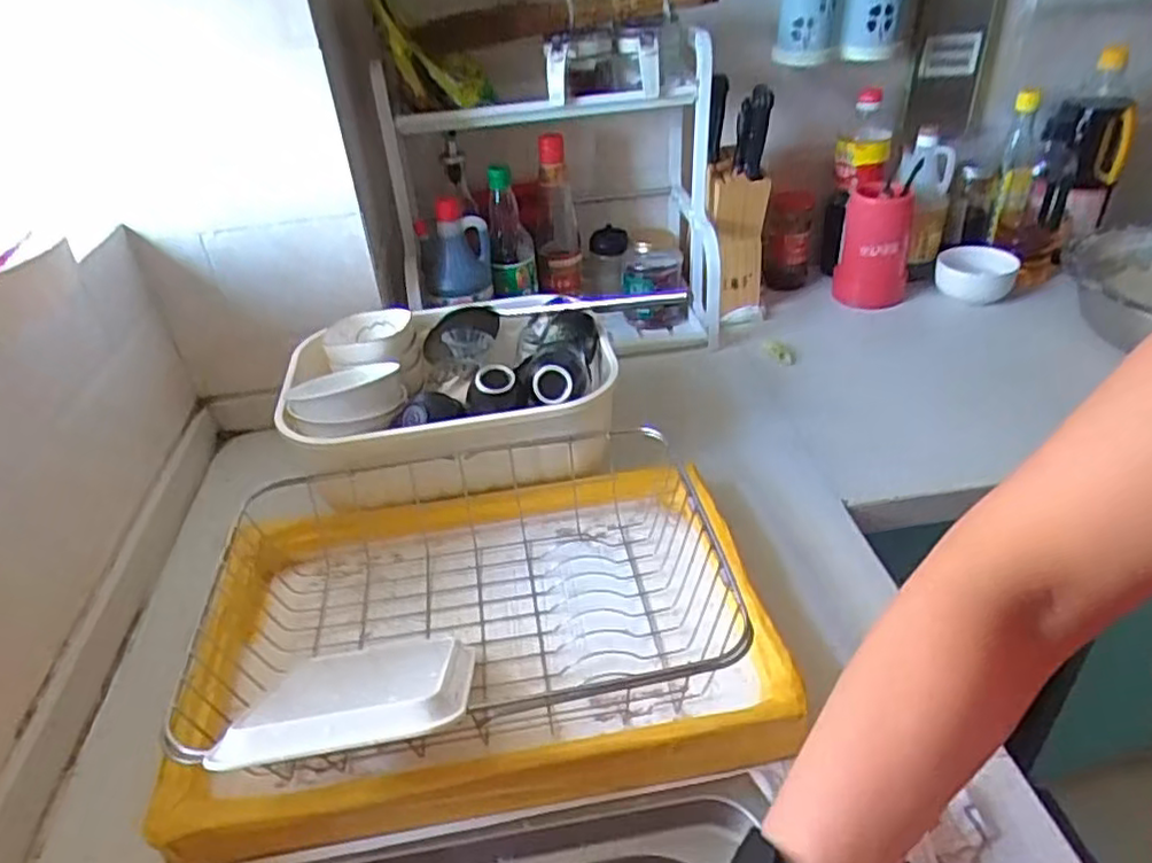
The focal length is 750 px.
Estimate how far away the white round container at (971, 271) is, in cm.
109.6
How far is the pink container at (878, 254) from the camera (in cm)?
109.7
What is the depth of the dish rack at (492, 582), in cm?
60.5
